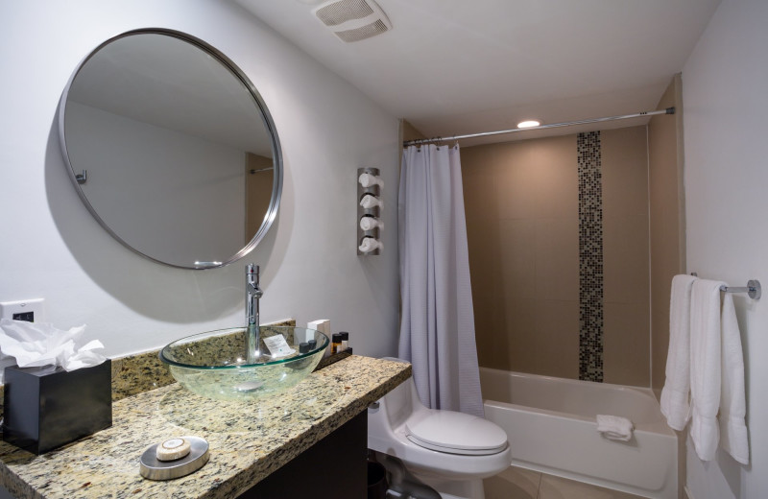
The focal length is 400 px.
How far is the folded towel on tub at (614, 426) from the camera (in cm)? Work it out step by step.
Endpoints: (596, 424), (633, 430)
True span: about 21.8 cm
Span in the image = sqrt((633 - 596)^2 + (430 - 424)^2) = 37 px
Distance from the camera = focal length * true span / span in the image = 400 * 21.8 / 37 = 235.7 cm
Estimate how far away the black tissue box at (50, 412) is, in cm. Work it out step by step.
Endpoints: (4, 406), (112, 406)
True span: about 21.8 cm
Span in the image = 112 - 4 = 108 px
Distance from the camera = focal length * true span / span in the image = 400 * 21.8 / 108 = 80.7 cm
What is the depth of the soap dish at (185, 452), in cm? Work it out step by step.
Endpoints: (139, 465), (209, 451)
True span: about 12.8 cm
Span in the image = sqrt((209 - 139)^2 + (465 - 451)^2) = 71 px
Distance from the camera = focal length * true span / span in the image = 400 * 12.8 / 71 = 72.1 cm
